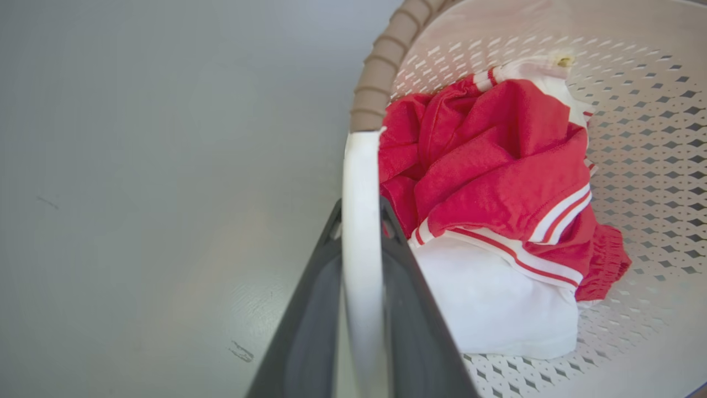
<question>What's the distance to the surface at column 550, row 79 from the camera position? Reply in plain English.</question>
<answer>From the viewpoint of this photo, the surface at column 550, row 79 is 7.4 inches away.</answer>
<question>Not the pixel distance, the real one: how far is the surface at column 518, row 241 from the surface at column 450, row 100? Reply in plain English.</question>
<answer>Taking depth into account, the surface at column 518, row 241 and the surface at column 450, row 100 are 4.1 inches apart.</answer>
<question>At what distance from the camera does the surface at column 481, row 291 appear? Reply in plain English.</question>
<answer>Seen from the camera, the surface at column 481, row 291 lies at a depth of 7.0 inches.</answer>
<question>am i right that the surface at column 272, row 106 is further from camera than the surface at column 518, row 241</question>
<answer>Yep</answer>
